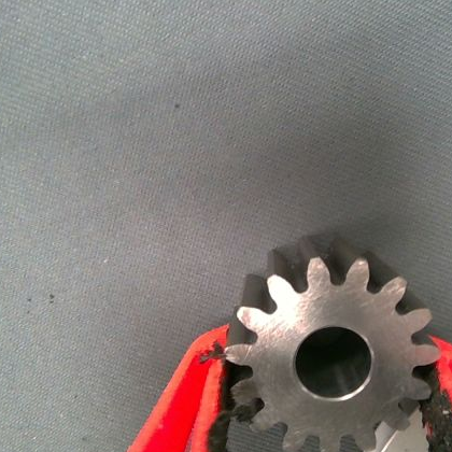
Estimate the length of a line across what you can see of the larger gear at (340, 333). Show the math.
Real size ≈ 3.7 cm
Endpoints: (268, 428), (390, 269)
Size in the image = √((390 − 268)² + (428 − 269)²) = 200 px
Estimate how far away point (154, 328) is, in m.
0.107
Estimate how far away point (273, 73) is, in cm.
9.8
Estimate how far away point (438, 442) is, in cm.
7.4
